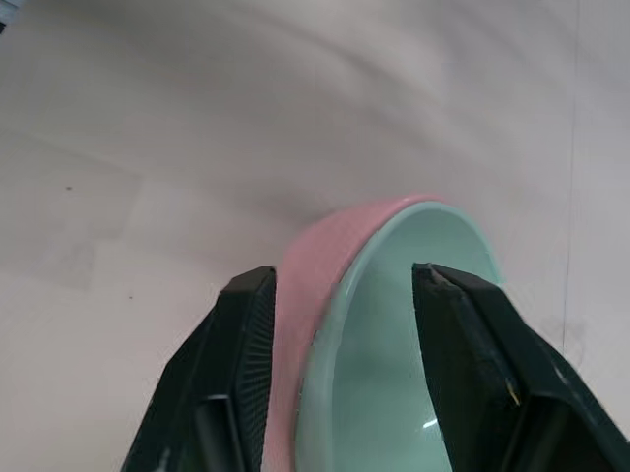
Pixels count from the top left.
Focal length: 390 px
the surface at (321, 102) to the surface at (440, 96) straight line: 9.7 centimetres
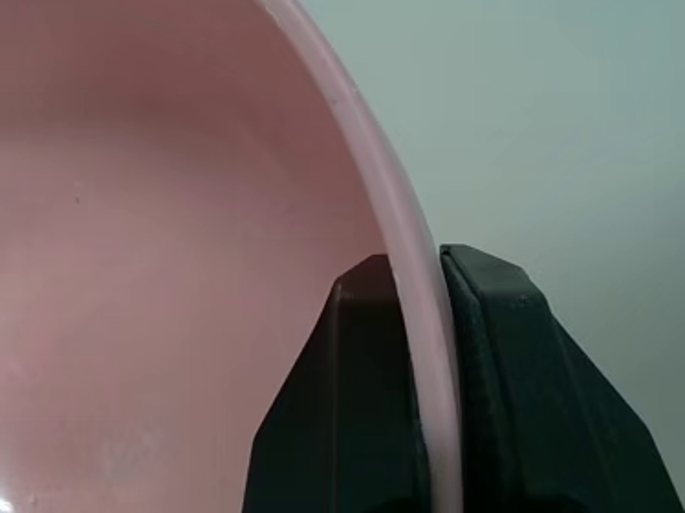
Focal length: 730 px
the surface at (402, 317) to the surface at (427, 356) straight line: 0.5 centimetres
